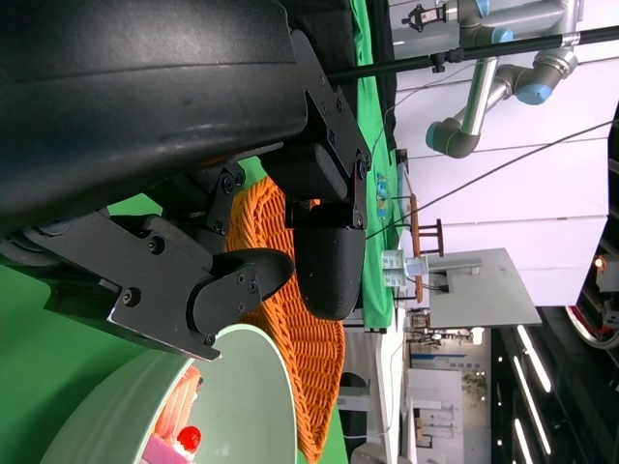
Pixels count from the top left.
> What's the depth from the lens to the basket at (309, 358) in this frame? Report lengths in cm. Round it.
About 49 cm from the camera.
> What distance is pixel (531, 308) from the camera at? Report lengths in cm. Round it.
126 cm.
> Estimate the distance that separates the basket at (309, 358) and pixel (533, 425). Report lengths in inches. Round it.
I'd say 241 in.
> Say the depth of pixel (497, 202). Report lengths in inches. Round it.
That's 76 in.
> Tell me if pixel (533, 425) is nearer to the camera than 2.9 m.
nope
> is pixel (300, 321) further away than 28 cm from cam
yep
